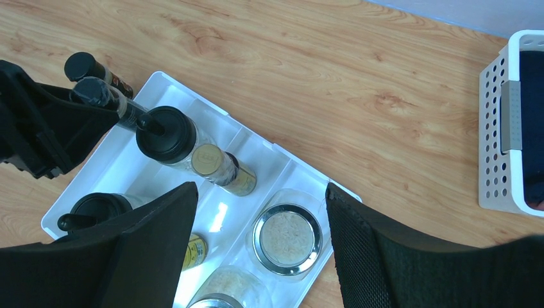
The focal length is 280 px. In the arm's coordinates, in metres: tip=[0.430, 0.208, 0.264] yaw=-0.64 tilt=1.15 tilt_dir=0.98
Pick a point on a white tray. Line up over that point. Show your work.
White tray: at (119, 171)
Where the gripper would land: (277, 208)
Offset right in the image ~ -0.248 m
Offset up in the image ~ 0.063 m
Image right, in the arm's axes = (cos(yaw), sin(yaw)) = (cos(-0.64), sin(-0.64)) = (0.802, -0.597)
Image up, in the arm's axes = (-sin(yaw), cos(yaw)) = (0.597, 0.802)
Move = offset right * image right + offset up * image up = -0.248 * (0.802, -0.597) + 0.063 * (0.597, 0.802) = (-0.161, 0.199) m
Goal = tip + move = (0.430, 0.208) + (-0.161, 0.199) = (0.269, 0.407) m
Distance to move = sqrt((-0.161)**2 + 0.199**2) = 0.256 m
Lined up before the move (within 0.02 m)? 0.256 >= 0.02, so no
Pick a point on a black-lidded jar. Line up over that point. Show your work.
Black-lidded jar: at (167, 145)
Where the gripper would land: (277, 208)
Offset right in the image ~ -0.118 m
Offset up in the image ~ 0.067 m
Image right, in the arm's axes = (cos(yaw), sin(yaw)) = (cos(-0.64), sin(-0.64)) = (0.802, -0.597)
Image up, in the arm's axes = (-sin(yaw), cos(yaw)) = (0.597, 0.802)
Move = offset right * image right + offset up * image up = -0.118 * (0.802, -0.597) + 0.067 * (0.597, 0.802) = (-0.055, 0.124) m
Goal = tip + move = (0.430, 0.208) + (-0.055, 0.124) = (0.375, 0.332) m
Distance to move = sqrt((-0.055)**2 + 0.124**2) = 0.136 m
Lined up before the move (within 0.02 m)? 0.136 >= 0.02, so no
